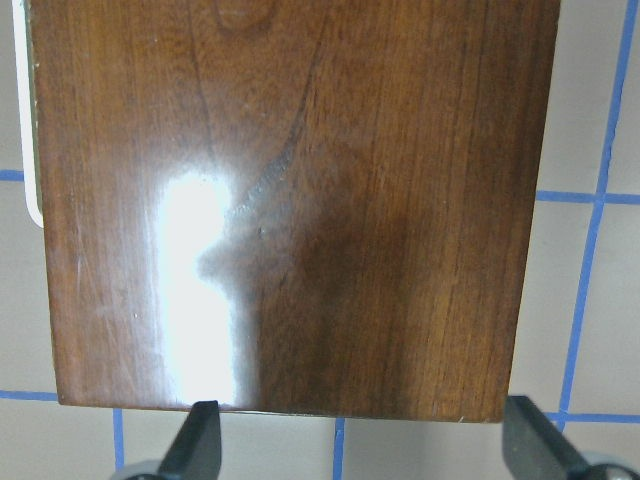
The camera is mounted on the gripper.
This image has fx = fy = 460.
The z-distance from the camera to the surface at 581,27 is 0.42 m.
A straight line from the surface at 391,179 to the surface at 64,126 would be 0.17 m long.
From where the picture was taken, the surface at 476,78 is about 0.23 m away.
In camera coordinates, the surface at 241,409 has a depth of 0.27 m.
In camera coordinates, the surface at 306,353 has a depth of 0.26 m.
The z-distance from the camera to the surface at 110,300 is 0.25 m.
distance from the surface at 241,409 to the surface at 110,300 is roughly 0.10 m
